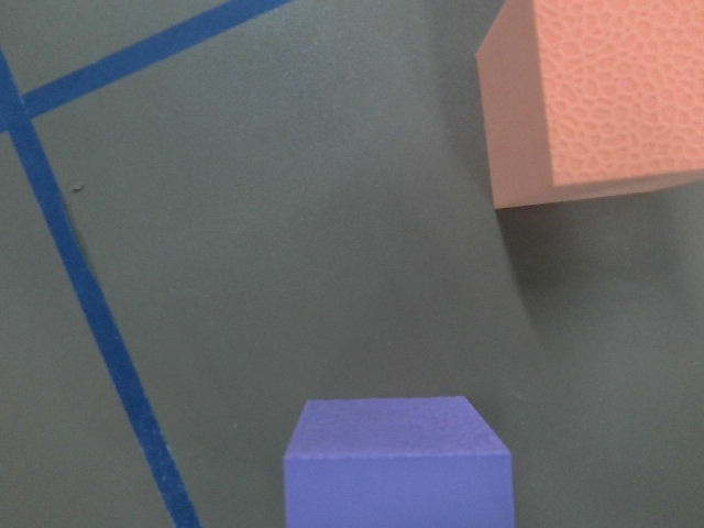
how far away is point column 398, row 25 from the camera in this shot About 198 mm.
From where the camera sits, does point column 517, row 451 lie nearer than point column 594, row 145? No.
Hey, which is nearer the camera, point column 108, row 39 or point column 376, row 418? Point column 376, row 418.
